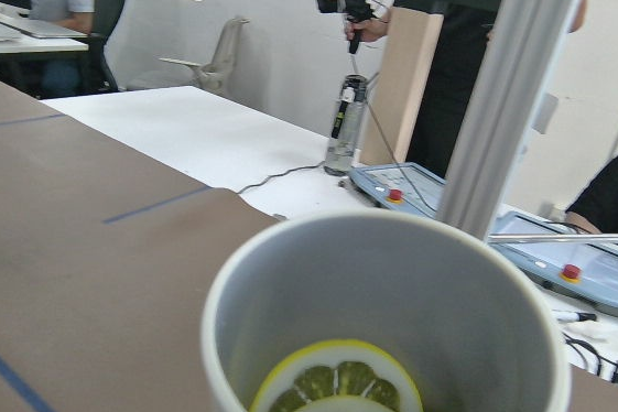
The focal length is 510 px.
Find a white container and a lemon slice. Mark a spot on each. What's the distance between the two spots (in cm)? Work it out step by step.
White container: pixel (401, 282), depth ~ 16.0 cm
Lemon slice: pixel (337, 367), depth ~ 15.9 cm
Gap in the image plane ~ 3.3 cm
Depth gap = 16.0 - 15.9 = 0.1 cm
Total distance = sqrt(gap in the image plane**2 + depth gap**2) = sqrt(3.3**2 + 0.1**2) = 3.3 cm
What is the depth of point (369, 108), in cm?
130.0
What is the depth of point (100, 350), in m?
0.465
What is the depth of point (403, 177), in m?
1.204
